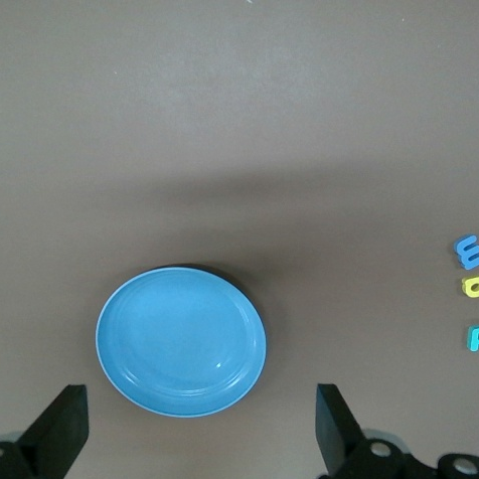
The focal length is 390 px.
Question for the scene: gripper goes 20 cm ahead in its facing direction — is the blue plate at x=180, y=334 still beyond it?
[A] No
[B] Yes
[B] Yes
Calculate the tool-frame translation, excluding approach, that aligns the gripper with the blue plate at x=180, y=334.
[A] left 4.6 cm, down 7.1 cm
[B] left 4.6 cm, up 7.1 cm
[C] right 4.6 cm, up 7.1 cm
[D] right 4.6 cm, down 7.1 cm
[A] left 4.6 cm, down 7.1 cm
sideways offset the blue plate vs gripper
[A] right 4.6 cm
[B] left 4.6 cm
[B] left 4.6 cm
